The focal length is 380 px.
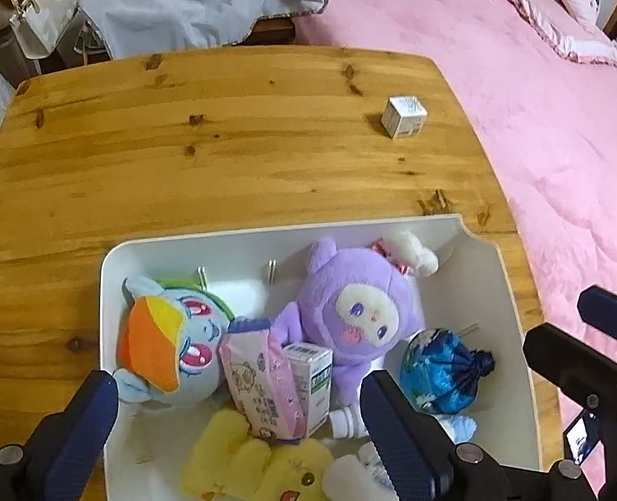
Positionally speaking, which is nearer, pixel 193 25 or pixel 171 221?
pixel 171 221

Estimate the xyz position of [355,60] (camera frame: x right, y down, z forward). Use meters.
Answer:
(0.078, -0.277, 0.510)

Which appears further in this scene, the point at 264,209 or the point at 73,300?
the point at 264,209

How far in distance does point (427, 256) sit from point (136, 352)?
23.7cm

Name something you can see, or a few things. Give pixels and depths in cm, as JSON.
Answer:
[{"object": "rainbow-maned pony plush", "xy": [166, 341], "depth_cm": 22.6}, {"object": "blue drawstring pouch", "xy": [442, 367], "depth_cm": 28.9}, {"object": "pink snack packet", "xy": [259, 382], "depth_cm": 23.1}, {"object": "counter", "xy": [171, 158], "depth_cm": 38.8}, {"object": "yellow chick plush", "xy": [271, 472], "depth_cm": 22.7}]

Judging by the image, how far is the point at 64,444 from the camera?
69mm

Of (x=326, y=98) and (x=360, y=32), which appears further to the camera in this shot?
(x=360, y=32)

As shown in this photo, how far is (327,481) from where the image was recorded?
21.8 cm

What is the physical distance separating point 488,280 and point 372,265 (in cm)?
11.0

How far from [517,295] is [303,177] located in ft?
0.886

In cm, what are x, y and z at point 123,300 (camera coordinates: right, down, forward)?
(-13.4, 3.6, 25.3)

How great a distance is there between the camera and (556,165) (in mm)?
686

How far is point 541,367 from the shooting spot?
0.394ft

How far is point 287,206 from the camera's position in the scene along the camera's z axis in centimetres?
38.1

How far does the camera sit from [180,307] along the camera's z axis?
253mm

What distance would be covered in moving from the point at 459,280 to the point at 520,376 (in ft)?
0.362

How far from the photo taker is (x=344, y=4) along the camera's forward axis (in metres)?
0.782

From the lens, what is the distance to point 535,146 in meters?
0.691
